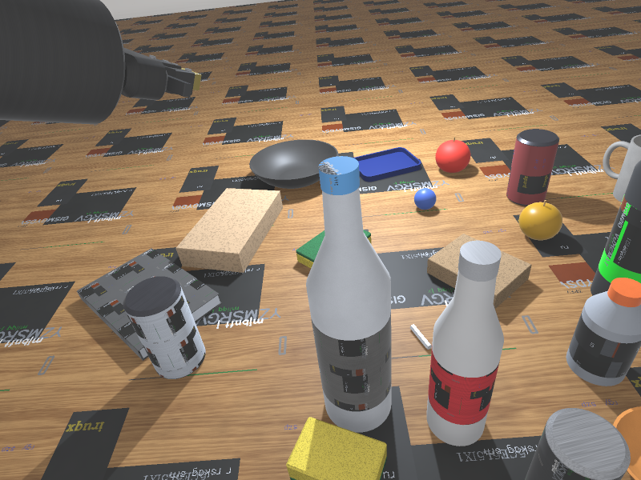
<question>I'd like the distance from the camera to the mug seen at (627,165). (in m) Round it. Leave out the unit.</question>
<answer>0.73</answer>
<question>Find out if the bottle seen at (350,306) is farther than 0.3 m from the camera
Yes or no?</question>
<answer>Yes.</answer>
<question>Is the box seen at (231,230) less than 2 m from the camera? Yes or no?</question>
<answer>Yes.</answer>
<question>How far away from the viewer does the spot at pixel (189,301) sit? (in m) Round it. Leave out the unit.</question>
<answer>0.63</answer>
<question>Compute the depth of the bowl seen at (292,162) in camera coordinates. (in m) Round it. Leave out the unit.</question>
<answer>0.99</answer>
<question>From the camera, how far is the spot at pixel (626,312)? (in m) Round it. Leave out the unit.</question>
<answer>0.43</answer>
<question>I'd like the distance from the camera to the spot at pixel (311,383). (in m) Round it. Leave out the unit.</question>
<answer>0.52</answer>
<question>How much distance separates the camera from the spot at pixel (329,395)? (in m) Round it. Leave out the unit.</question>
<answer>0.45</answer>
